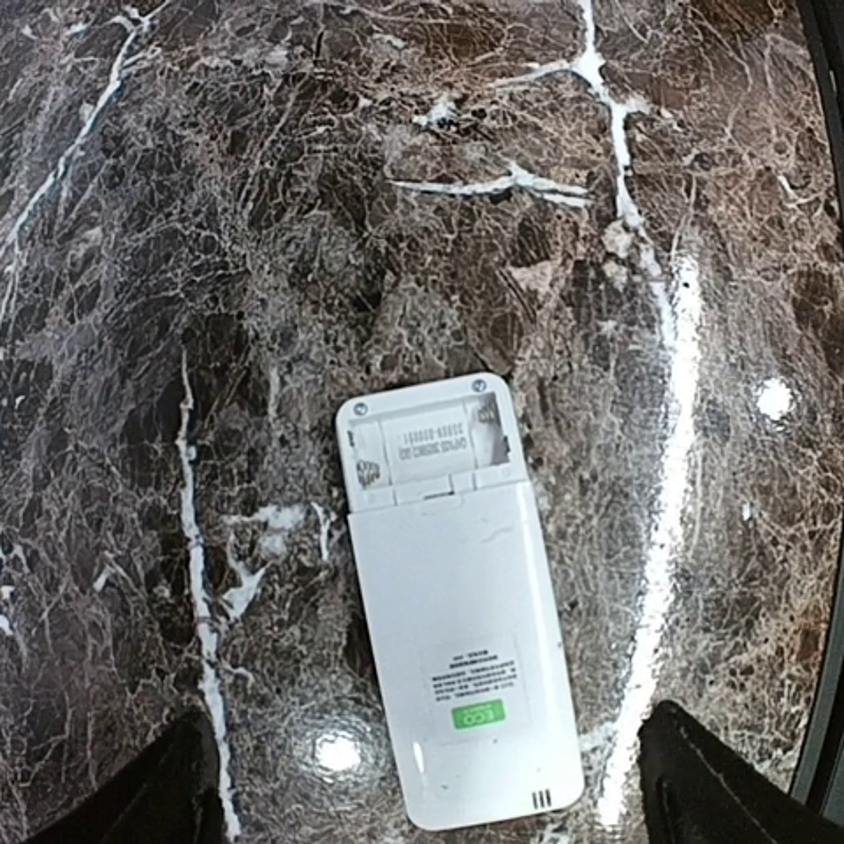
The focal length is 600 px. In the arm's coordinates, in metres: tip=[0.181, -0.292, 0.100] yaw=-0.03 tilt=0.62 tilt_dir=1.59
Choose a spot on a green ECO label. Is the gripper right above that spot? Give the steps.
Green ECO label: pixel (486, 713)
Going straight down, the gripper lands at: (441, 659)
Gap right in the image ~ 0.013 m
Gap up in the image ~ -0.017 m
Image right, in the arm's axes = (cos(yaw), sin(yaw)) = (cos(-0.03), sin(-0.03)) = (1.000, -0.030)
Image up, in the arm's axes = (-sin(yaw), cos(yaw)) = (0.030, 1.000)
Move = gap right * image right + gap up * image up = 0.013 * (1.000, -0.030) + (-0.017) * (0.030, 1.000) = (0.012, -0.017) m
Goal = tip + move = (0.181, -0.292) + (0.012, -0.017) = (0.193, -0.309) m
Length of the move = sqrt(0.012**2 + (-0.017)**2) = 0.021 m
Lined up (within 0.02 m)? 0.021 >= 0.02, so no
